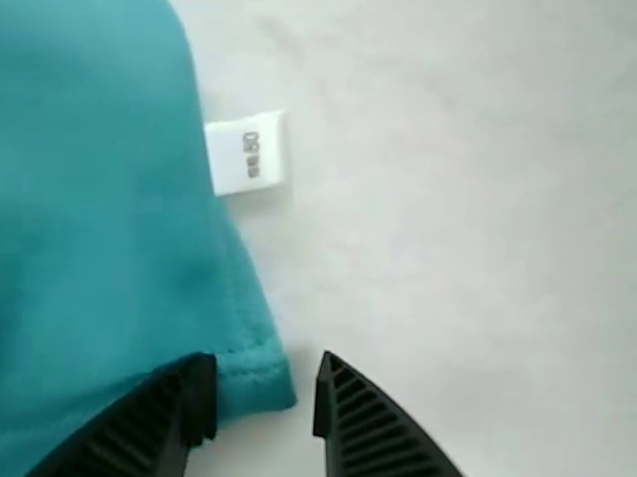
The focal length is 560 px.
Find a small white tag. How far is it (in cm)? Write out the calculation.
Pixel: (247, 149)
Edges: (210, 159), (284, 147)
Size in the image = √((284 − 210)² + (159 − 147)²) = 75 px
Actual size ≈ 1.5 cm
Depth = focal length × actual size / size in the image = 560 × 1.5 / 75 = 11.2 cm
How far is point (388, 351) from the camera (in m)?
0.13
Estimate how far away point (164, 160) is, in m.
0.12
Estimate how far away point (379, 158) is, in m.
0.12
